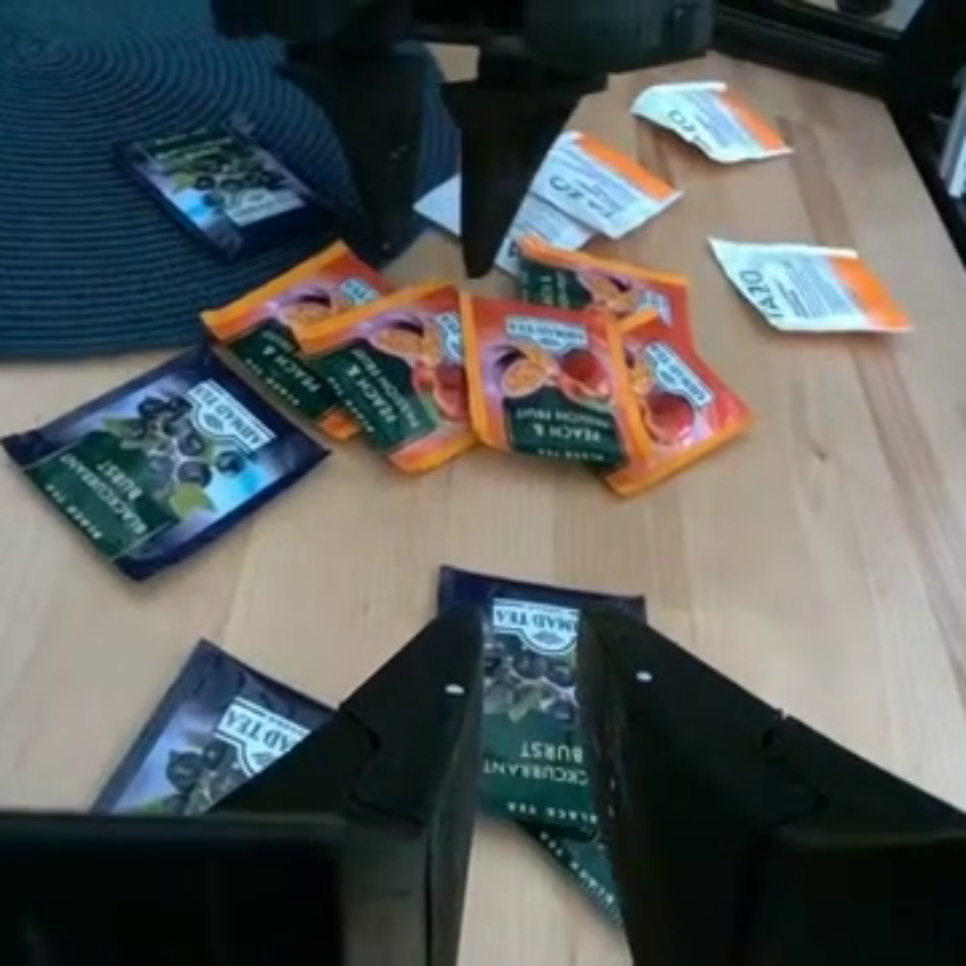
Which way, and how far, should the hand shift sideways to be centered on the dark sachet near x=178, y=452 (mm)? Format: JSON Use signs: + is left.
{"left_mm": 86}
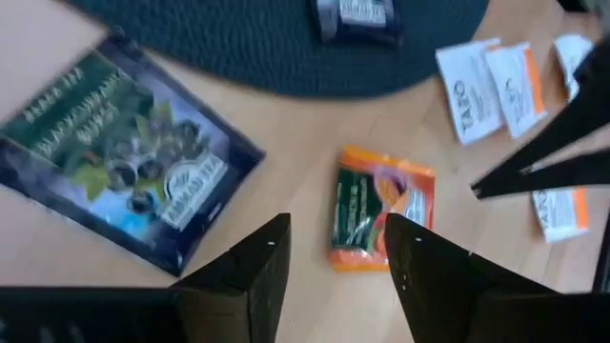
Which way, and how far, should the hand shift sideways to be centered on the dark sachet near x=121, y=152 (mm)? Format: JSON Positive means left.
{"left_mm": 81}
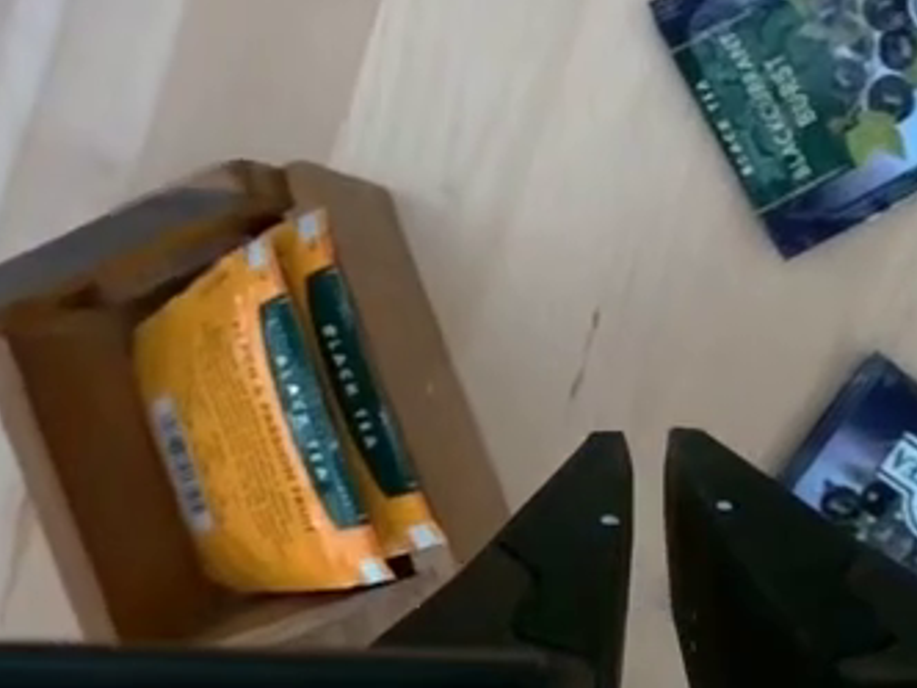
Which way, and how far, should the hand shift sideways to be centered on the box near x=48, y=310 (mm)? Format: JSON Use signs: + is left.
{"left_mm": 105}
